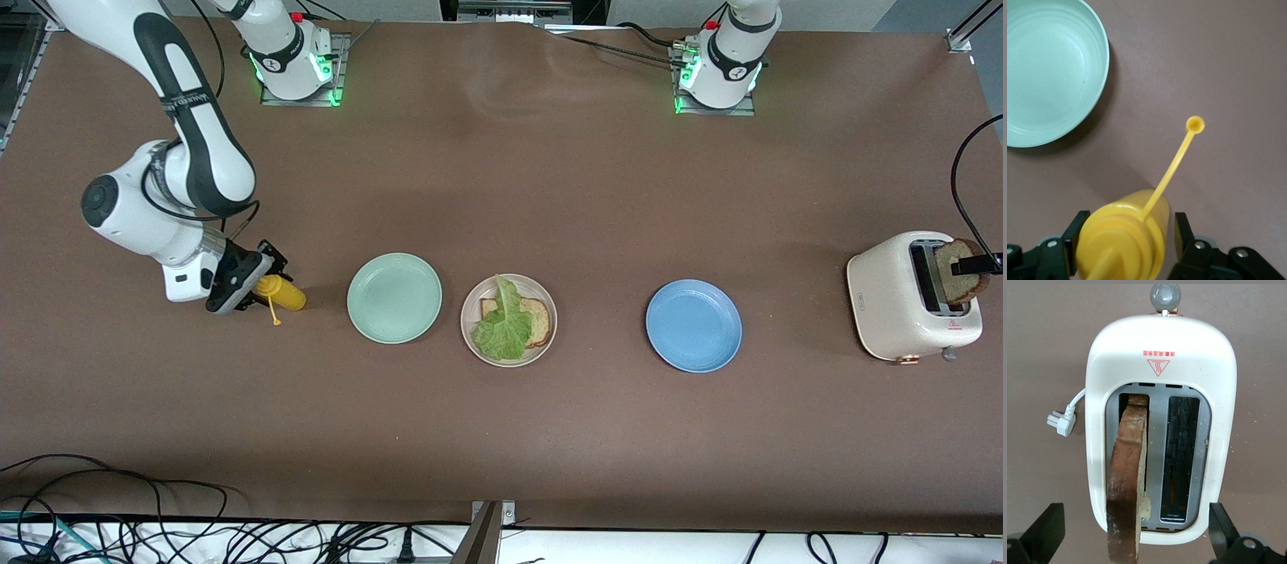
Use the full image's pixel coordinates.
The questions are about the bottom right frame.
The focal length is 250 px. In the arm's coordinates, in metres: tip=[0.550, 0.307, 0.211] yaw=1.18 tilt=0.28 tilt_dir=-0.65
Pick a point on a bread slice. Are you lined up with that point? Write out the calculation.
Bread slice: pixel (1126, 482)
Where the gripper would land: (1137, 507)
Error right in the picture: about -0.004 m
Error up in the picture: about 0.026 m
Picture right, in the arm's axes = (cos(yaw), sin(yaw)) = (cos(1.18), sin(1.18)) = (0.381, 0.925)
Picture up, in the arm's axes = (-sin(yaw), cos(yaw)) = (-0.925, 0.381)
Move = error right * picture right + error up * picture up = -0.004 * (0.381, 0.925) + 0.026 * (-0.925, 0.381) = (-0.026, 0.006) m
Target = tip + move = (0.550, 0.307) + (-0.026, 0.006) = (0.524, 0.313) m
Distance to move = sqrt((-0.026)^2 + 0.006^2) = 0.027 m
Lined up (within 0.02 m)? 0.027 >= 0.02, so no
